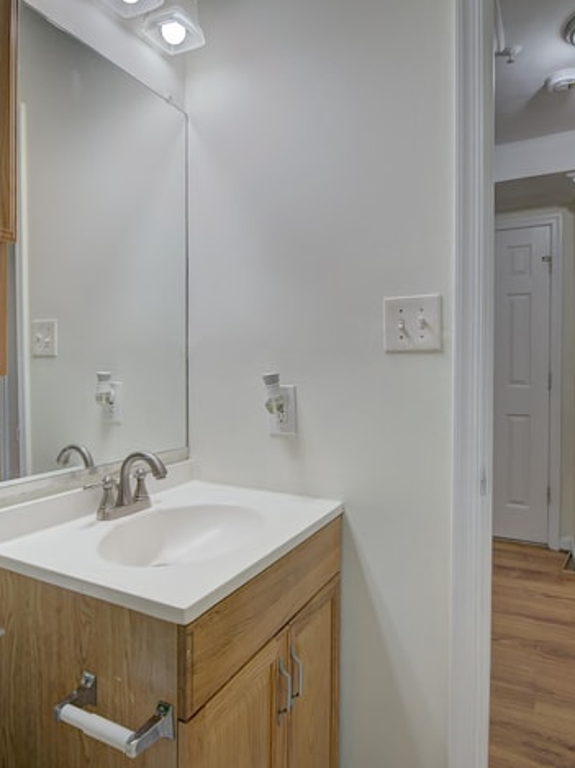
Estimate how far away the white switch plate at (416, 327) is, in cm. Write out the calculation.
Endpoints: (383, 323), (442, 323)
Actual size ≈ 14.2 cm
Apparent size = 442 - 383 = 59 px
Focal length ≈ 520 px
Distance = focal length · actual size / apparent size = 520 · 14.2 / 59 = 125.2 cm
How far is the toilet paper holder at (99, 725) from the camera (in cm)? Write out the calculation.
Endpoints: (73, 689), (172, 740)
Actual size ≈ 16.3 cm
Apparent size = √((172 - 73)² + (740 - 689)²) = 111 px
Distance = focal length · actual size / apparent size = 520 · 16.3 / 111 = 76.4 cm
